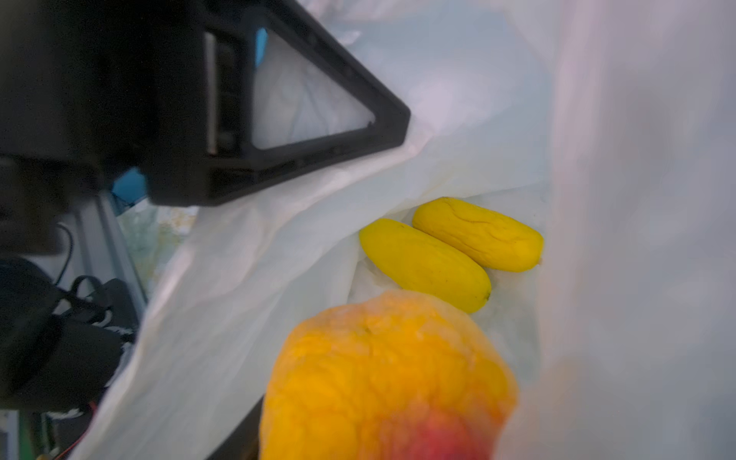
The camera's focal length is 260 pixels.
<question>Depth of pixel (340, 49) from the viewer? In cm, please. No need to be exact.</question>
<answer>It's roughly 8 cm from the lens.</answer>
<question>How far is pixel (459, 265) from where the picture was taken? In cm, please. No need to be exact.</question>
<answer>Close to 22 cm.</answer>
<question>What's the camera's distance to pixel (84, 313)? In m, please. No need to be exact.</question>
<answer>Maybe 0.25 m.</answer>
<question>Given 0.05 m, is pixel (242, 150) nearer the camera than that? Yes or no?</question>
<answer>No</answer>
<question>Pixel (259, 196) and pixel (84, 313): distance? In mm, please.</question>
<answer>Approximately 306 mm.</answer>
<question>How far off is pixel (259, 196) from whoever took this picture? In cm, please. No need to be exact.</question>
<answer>I'd estimate 9 cm.</answer>
